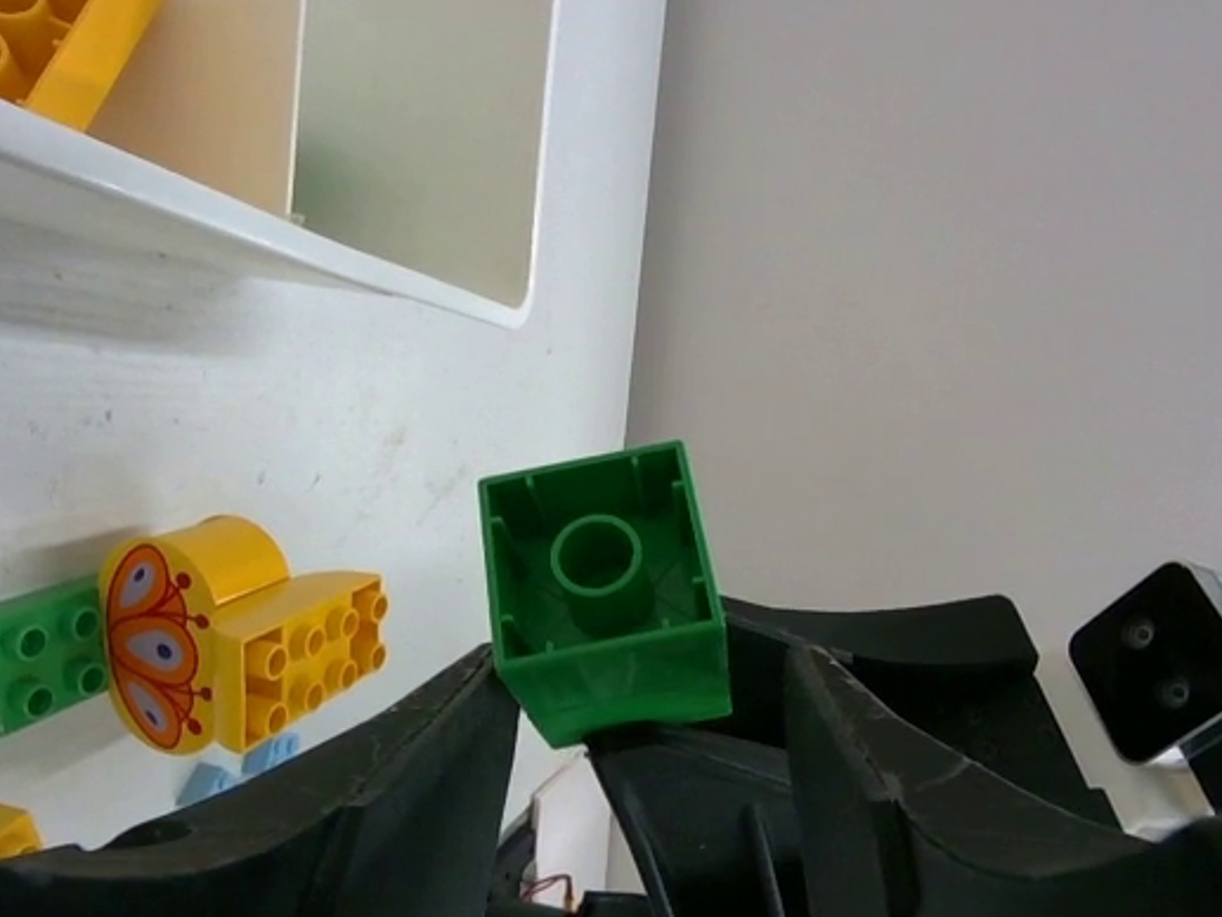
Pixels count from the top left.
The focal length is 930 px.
Operator: Would choosing the yellow lego seen at (46, 48) be an error if the request was for whichever of the yellow lego seen at (46, 48) and the small green square plastic brick seen at (608, 622) is further right in the image?
Robot: yes
Operator: If the wrist camera were aimed at the yellow-orange lego seen at (230, 646), which way should it pan to aim at the yellow lego seen at (46, 48), left or right?
Robot: left
Operator: Which of the small green square plastic brick seen at (608, 622) or the yellow-orange lego seen at (230, 646) would a right-to-left scan of the image pass over first?
Robot: the small green square plastic brick
Operator: Stretching a string straight from the camera to each, which of the yellow-orange lego seen at (230, 646) or the small green square plastic brick seen at (608, 622) needs less string?
Robot: the small green square plastic brick
Operator: Moving straight at a fixed speed, which of the small green square plastic brick seen at (608, 622) or the yellow-orange lego seen at (230, 646) would take the camera fewer seconds to touch?
Robot: the small green square plastic brick
